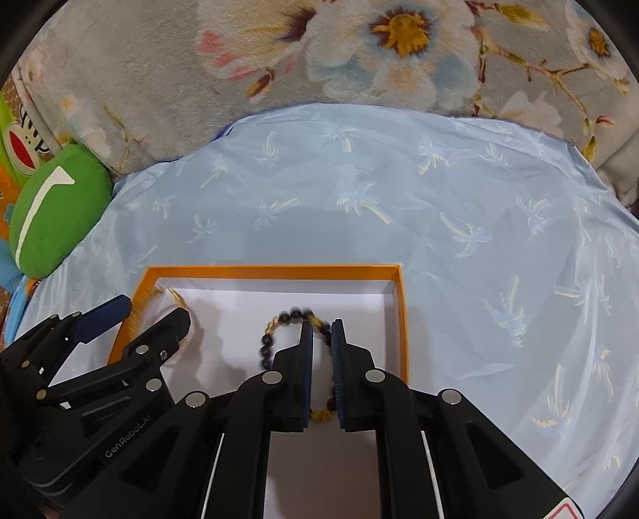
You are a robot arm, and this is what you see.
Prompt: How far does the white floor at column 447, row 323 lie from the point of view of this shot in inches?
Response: It's 5.9 inches away.

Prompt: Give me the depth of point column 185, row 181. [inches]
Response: It's about 11.9 inches away.

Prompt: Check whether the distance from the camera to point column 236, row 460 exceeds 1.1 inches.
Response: yes

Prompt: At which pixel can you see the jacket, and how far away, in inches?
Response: I don't see any jacket in this image.

